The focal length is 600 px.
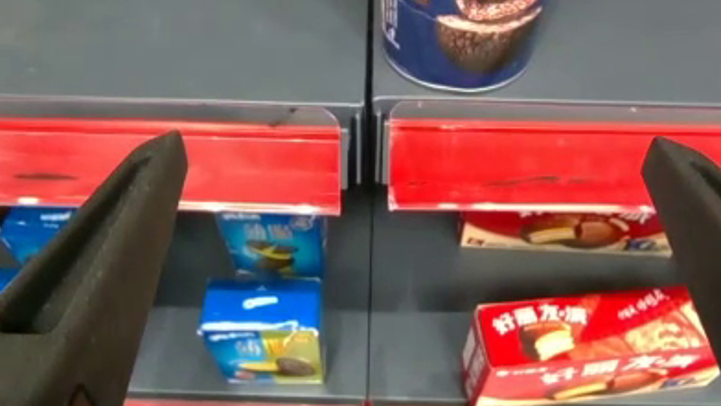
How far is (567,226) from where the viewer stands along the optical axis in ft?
2.191

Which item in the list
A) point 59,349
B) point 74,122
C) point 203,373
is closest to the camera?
point 59,349

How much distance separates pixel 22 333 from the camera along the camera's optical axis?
8.0cm

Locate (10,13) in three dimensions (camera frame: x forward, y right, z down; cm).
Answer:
(28.8, -16.9, -9.2)

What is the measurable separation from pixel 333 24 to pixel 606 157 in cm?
13.7

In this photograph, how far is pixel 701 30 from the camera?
27.3cm

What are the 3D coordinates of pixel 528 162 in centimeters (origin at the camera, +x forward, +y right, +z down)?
(25.7, 7.3, -1.8)

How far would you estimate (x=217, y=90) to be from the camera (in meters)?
0.257

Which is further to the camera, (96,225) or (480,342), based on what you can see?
(480,342)

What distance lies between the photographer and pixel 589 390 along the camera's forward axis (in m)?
0.576

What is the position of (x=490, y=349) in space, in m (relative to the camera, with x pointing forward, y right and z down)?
(0.523, 0.112, 0.127)

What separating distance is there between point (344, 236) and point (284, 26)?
1.489 ft

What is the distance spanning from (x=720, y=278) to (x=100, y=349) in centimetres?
9.7

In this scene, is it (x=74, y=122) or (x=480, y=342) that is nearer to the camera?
(x=74, y=122)

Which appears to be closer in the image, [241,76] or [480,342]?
[241,76]

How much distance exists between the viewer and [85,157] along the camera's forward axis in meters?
0.261

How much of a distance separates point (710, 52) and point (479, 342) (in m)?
0.344

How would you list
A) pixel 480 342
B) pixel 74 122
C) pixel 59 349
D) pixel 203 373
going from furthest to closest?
1. pixel 203 373
2. pixel 480 342
3. pixel 74 122
4. pixel 59 349

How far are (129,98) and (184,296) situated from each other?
0.457 metres

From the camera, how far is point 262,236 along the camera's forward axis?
607mm

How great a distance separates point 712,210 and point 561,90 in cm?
16.5

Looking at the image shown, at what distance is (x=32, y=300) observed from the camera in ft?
0.270

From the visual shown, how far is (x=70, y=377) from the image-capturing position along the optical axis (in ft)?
0.250
